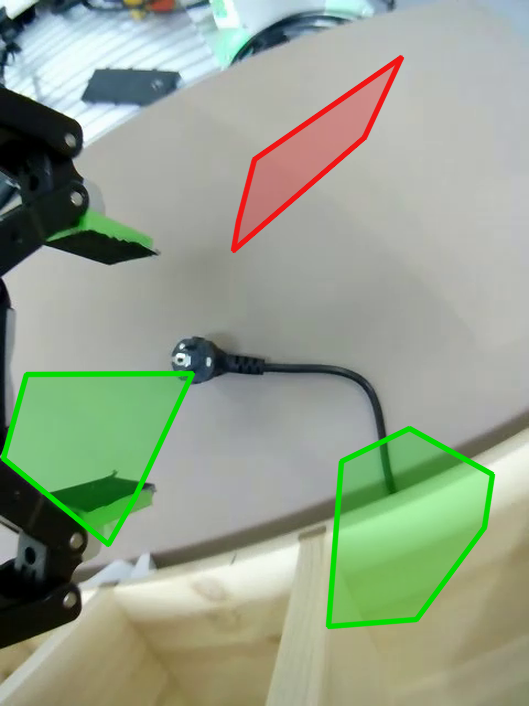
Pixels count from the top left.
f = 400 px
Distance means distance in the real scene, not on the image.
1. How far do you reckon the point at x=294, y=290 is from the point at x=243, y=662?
0.314 metres
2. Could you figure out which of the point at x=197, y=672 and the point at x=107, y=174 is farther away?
the point at x=107, y=174
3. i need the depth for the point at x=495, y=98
0.270 metres
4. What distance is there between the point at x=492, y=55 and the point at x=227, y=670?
0.624 metres
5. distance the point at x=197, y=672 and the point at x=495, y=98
0.590 metres
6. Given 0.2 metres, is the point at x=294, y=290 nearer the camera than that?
no
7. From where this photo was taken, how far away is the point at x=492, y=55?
0.264 metres
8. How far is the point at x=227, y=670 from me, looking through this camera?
0.264 metres
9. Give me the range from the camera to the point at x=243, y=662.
0.261 metres
